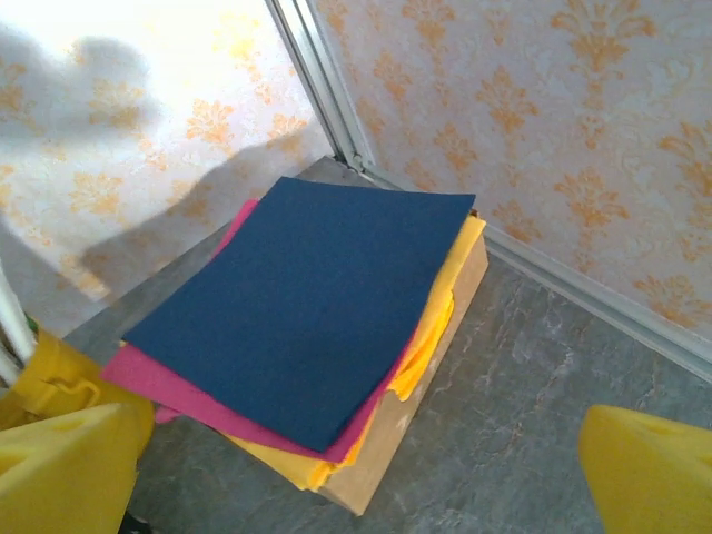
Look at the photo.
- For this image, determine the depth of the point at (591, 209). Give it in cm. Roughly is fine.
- Around 32 cm.
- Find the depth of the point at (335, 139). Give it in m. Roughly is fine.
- Around 0.57 m.
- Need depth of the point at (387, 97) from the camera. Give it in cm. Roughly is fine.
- It's roughly 46 cm from the lens.
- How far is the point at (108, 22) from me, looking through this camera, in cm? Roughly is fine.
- 40 cm or so.
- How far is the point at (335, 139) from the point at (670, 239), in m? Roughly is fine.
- Around 0.40 m.
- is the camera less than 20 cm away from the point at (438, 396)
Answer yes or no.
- no
